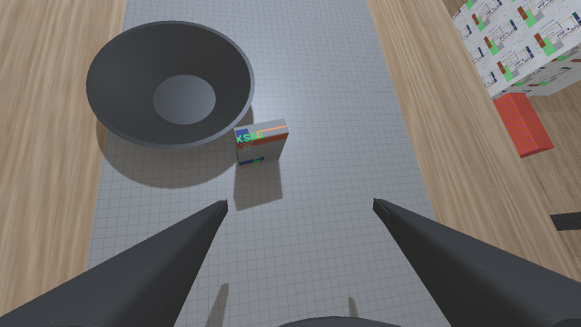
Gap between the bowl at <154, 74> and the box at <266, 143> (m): 0.013 meters
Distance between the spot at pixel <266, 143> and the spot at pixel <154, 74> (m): 0.169 meters
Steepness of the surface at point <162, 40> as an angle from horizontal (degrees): 41 degrees
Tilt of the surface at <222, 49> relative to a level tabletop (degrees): 42 degrees
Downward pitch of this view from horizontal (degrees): 68 degrees
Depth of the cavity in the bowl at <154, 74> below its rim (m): 0.036 meters
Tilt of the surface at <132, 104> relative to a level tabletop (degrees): 40 degrees
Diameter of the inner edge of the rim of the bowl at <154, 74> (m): 0.152 meters
